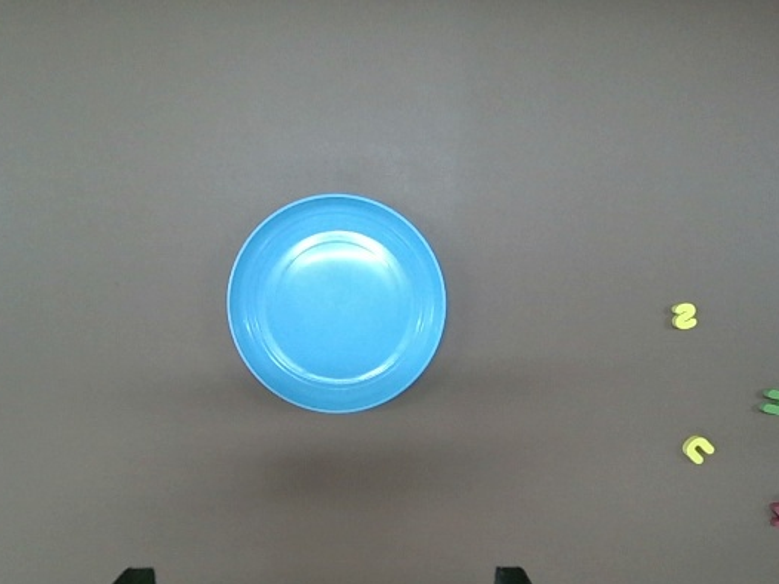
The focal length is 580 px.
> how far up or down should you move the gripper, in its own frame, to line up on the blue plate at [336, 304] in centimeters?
8 cm up
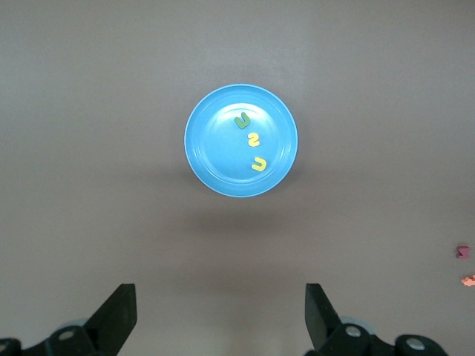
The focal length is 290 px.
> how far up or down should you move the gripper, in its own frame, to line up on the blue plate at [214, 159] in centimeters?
7 cm up
